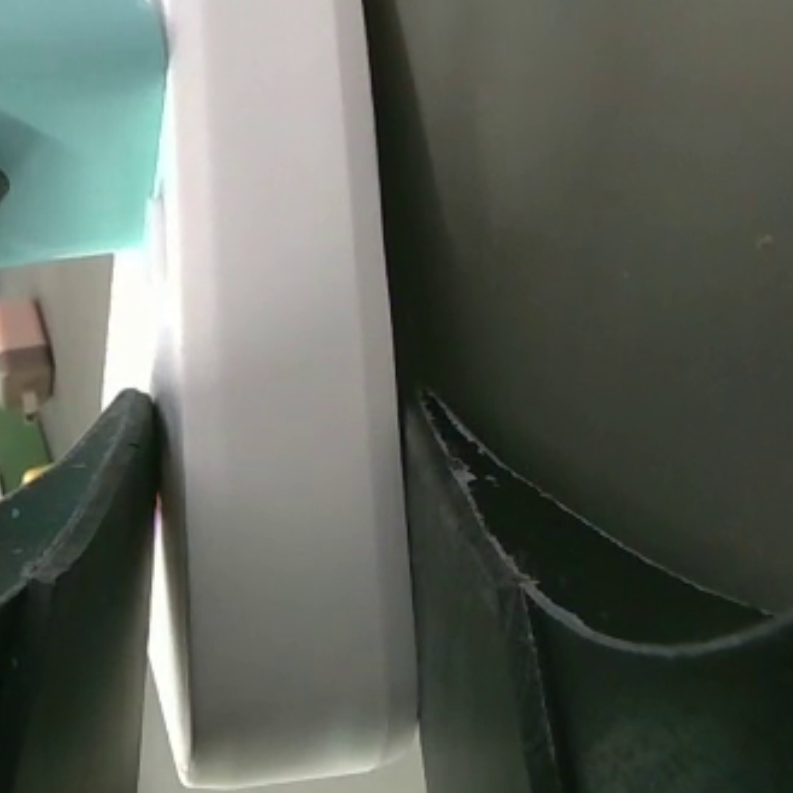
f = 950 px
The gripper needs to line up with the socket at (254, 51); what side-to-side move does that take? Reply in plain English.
The left/right gap between the gripper fingers and the socket at (254, 51) measures 0.5 cm to the left.
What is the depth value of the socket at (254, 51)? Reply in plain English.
Relative to the camera, the socket at (254, 51) sits at a depth of 13.5 cm.
